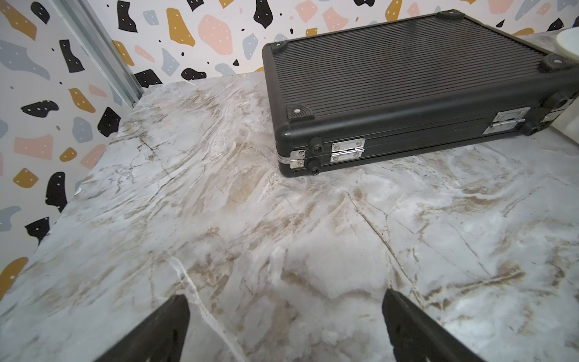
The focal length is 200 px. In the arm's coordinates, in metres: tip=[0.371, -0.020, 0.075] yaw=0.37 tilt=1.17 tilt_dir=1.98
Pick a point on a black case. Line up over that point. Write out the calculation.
Black case: at (427, 83)
Spot straight below the gripper: (294, 323)
Error right in the image ≈ 0.138 m
Error up in the image ≈ 0.174 m
Image right, in the arm's axes = (cos(yaw), sin(yaw)) = (cos(0.37), sin(0.37)) = (0.932, 0.362)
Image up, in the arm's axes = (-sin(yaw), cos(yaw)) = (-0.362, 0.932)
Move = error right × image right + error up × image up = 0.138 × (0.932, 0.362) + 0.174 × (-0.362, 0.932) = (0.066, 0.212) m
New position = tip + move = (0.371, -0.020) + (0.066, 0.212) = (0.437, 0.192) m
Length of the move = √(0.066² + 0.212²) = 0.222 m
Lined up to begin with (within 0.02 m)? 0.222 ≥ 0.02, so no
